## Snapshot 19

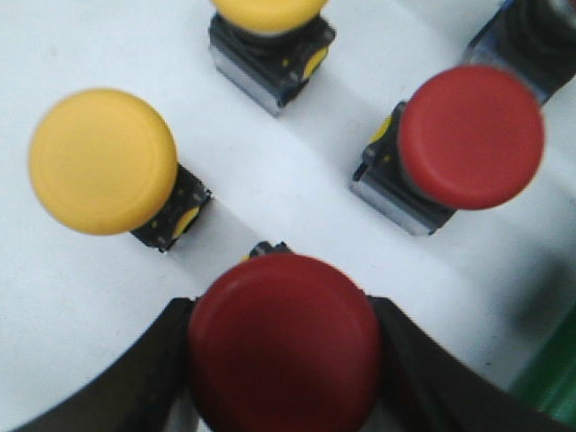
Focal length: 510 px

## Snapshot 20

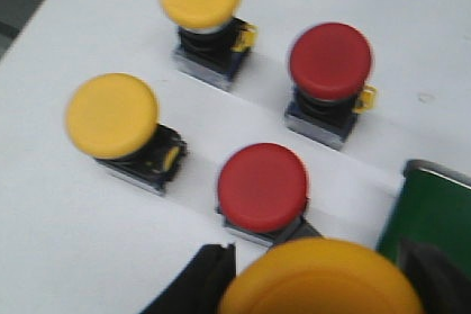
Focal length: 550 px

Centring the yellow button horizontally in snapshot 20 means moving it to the right.
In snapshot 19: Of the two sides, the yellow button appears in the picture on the left.
